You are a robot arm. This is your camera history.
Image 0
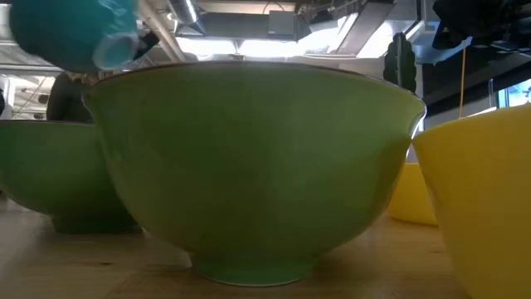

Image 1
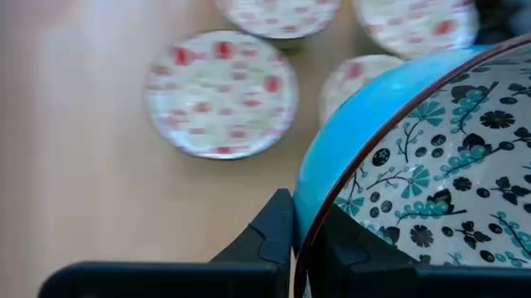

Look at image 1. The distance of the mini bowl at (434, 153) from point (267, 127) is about 0.15 m.
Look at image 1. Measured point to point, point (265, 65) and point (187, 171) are 0.12 m apart.
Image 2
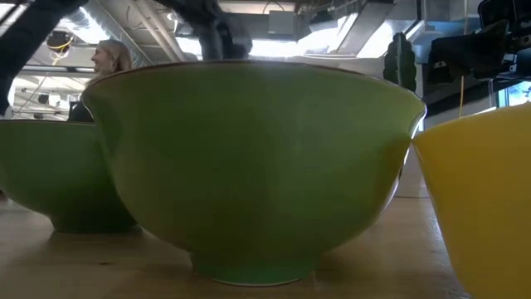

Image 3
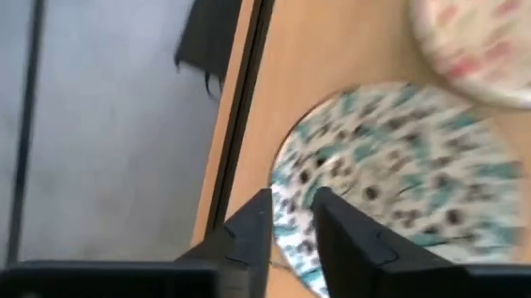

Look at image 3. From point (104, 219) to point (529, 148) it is 1.39 m.
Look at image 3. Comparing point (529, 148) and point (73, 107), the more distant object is point (73, 107).
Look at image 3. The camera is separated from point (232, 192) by 0.25 m.
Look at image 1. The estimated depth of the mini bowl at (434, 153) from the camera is 0.14 m.
